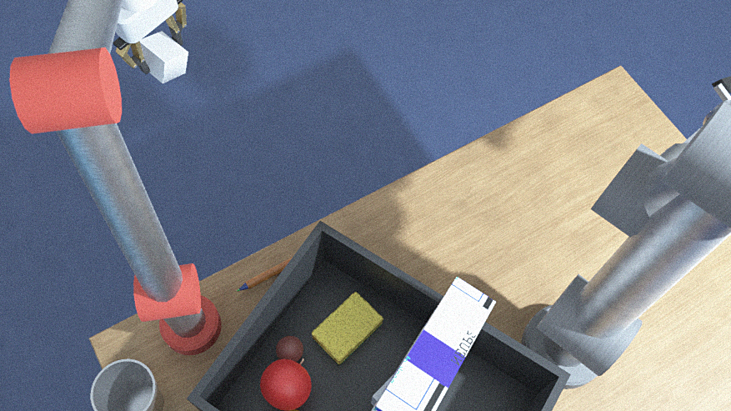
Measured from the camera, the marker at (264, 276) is 108.6 centimetres away.
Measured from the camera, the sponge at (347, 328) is 103.3 centimetres away.
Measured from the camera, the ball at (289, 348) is 100.8 centimetres away.
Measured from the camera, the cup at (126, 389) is 100.0 centimetres away.
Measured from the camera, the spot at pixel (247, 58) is 238.3 centimetres away.
